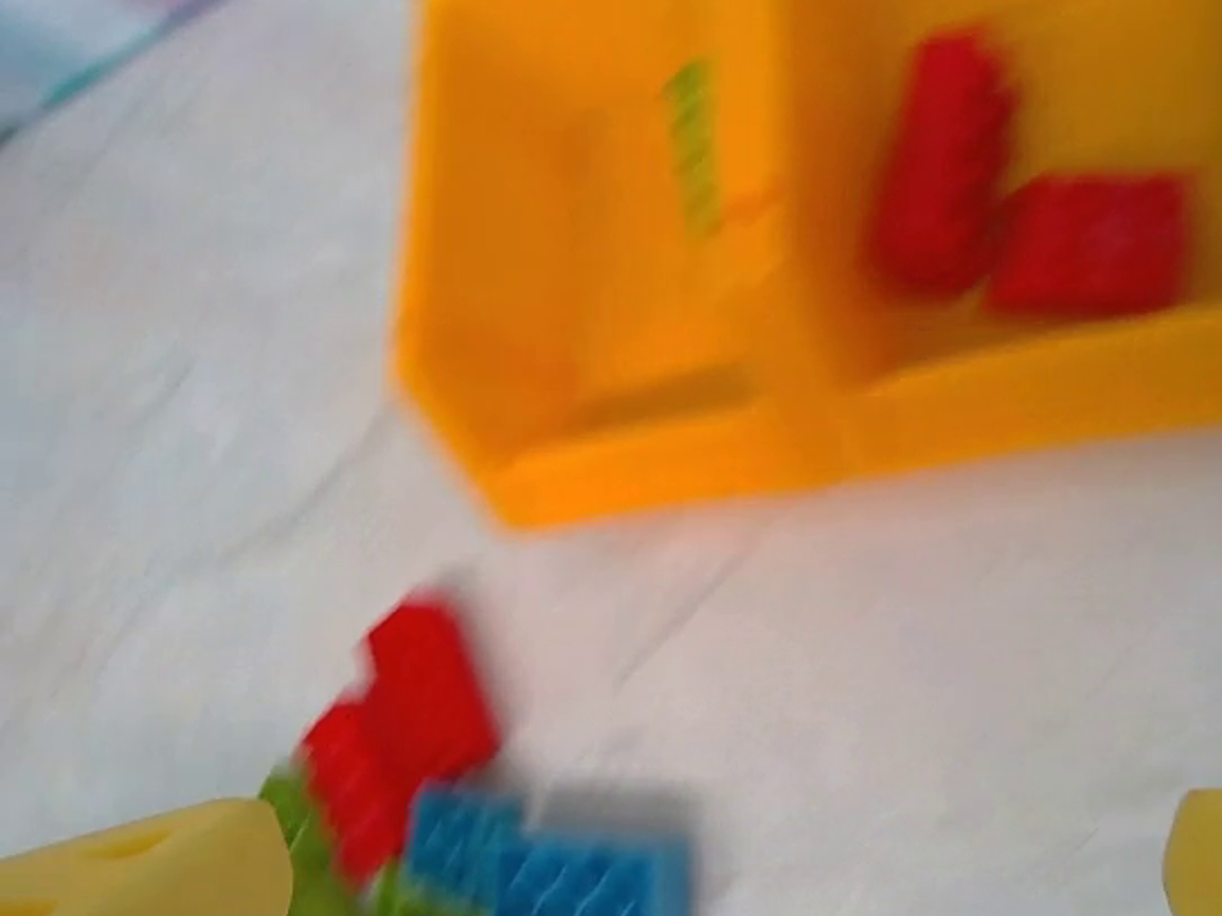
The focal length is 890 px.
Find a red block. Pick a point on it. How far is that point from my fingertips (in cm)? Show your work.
Where the fingertips would meet: at (723, 840), depth ≈ 9.3 cm
Red block: at (1092, 246), depth ≈ 21.7 cm
Forward = object depth - fingertip depth = 21.7 - 9.3 = 12.4 cm
Right of the fingertips ≈ 9.3 cm
Down from the fingertips ≈ -9.9 cm
Distance = √(forward² + right² + down²) = √(12.4² + 9.3² + (-9.9)²) = 18.4 cm
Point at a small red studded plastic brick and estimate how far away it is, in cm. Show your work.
Location: (932, 235)
Edges: (923, 293), (968, 29)
Span in the image = √((968 - 923)² + (293 - 29)²) = 268 px
Physical span ≈ 7.1 cm
Distance = focal length · physical span / span in the image = 890 · 7.1 / 268 = 23.6 cm
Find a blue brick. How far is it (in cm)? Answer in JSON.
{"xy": [592, 896], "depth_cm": 26.0}
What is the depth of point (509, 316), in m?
0.30
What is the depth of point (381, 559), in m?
0.37
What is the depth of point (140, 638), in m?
0.46
